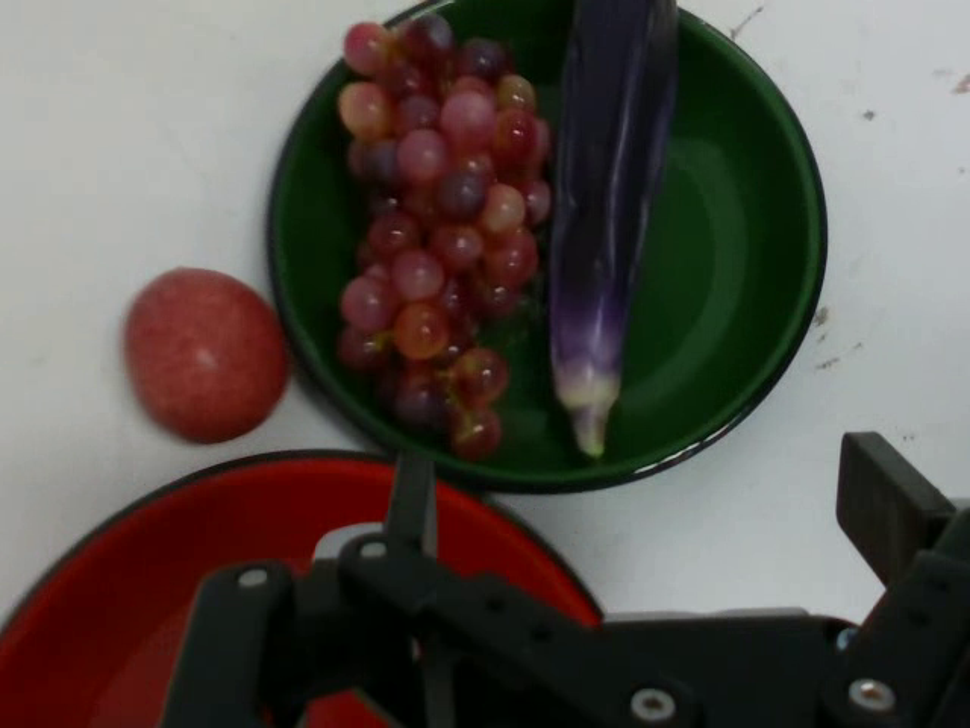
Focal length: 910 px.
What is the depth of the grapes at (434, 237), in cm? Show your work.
Actual size: about 6.6 cm
Edges: (364, 237), (536, 238)
Apparent size = sqrt((536 - 364)^2 + (238 - 237)^2) = 172 px
Distance = focal length * actual size / apparent size = 910 * 6.6 / 172 = 34.9 cm
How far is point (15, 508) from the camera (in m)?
0.360
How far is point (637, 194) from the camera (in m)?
0.350
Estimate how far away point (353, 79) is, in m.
0.383
